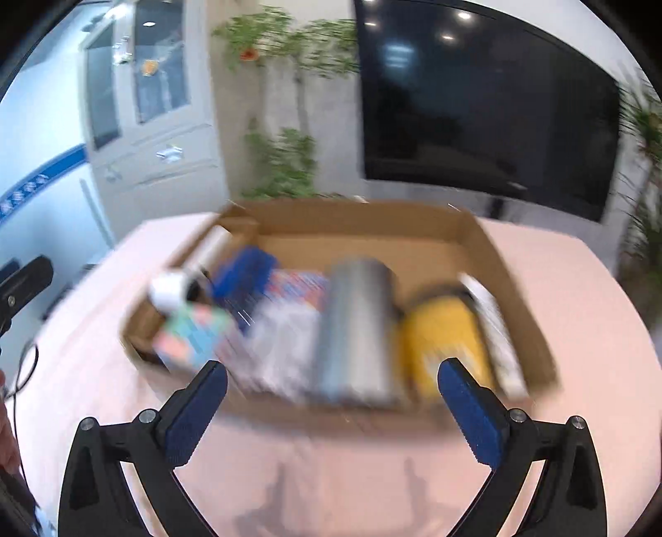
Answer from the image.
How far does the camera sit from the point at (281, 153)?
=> Its depth is about 86.6 centimetres.
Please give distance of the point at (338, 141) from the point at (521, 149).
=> About 64.6 centimetres, straight-line.
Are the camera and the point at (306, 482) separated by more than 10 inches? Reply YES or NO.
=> NO
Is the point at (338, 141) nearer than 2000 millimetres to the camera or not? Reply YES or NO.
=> YES
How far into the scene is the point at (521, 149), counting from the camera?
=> It's roughly 49.4 centimetres from the lens.
